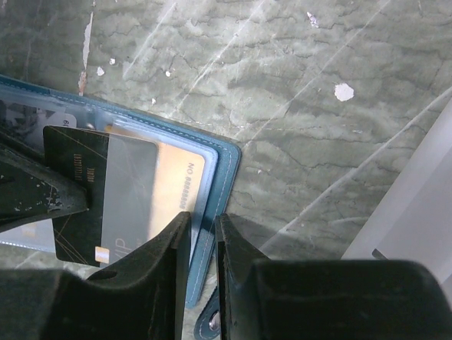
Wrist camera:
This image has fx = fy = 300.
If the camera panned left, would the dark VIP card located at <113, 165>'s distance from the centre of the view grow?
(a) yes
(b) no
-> (b) no
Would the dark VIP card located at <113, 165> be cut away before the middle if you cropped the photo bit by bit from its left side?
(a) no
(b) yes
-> (b) yes
